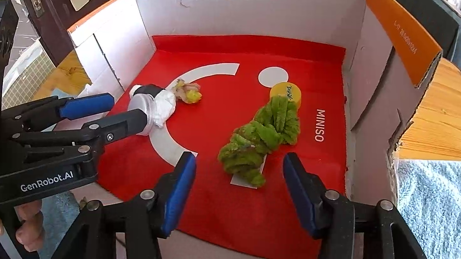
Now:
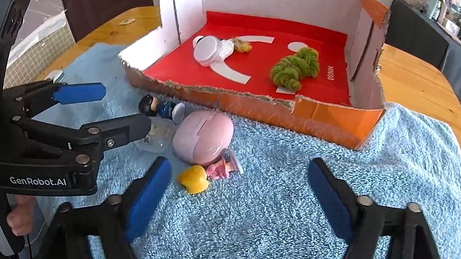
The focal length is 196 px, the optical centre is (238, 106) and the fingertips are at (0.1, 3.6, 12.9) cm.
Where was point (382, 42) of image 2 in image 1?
[415, 109]
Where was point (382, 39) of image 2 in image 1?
[417, 103]
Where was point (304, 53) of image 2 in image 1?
[274, 110]
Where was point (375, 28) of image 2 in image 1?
[398, 65]
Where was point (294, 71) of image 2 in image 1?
[253, 157]
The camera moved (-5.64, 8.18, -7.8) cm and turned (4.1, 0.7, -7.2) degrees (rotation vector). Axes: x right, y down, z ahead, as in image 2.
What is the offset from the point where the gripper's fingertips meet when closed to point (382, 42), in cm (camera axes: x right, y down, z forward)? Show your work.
Match in image 1: (415, 109)
Lens distortion: too large to triangulate
Depth ≈ 14.6 cm
Right of the camera ≈ 14.2 cm
Down from the camera ≈ -6.3 cm
From the fingertips = (right, down, depth) − fingertips = (14.2, -6.3, 14.6) − (0.1, 3.6, 12.9) = (14.1, -9.9, 1.7) cm
Would closing now pinch that exact spot? no
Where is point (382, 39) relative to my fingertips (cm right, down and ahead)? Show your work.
Match in image 1: (417, 103)
Lens distortion: too large to triangulate
Depth ≈ 14.5 cm
Right of the camera ≈ 14.2 cm
Down from the camera ≈ -6.7 cm
From the fingertips = (right, down, depth) − fingertips = (14.2, -6.7, 14.5) − (0.1, 3.6, 12.9) = (14.1, -10.3, 1.6) cm
Would closing now pinch that exact spot? no
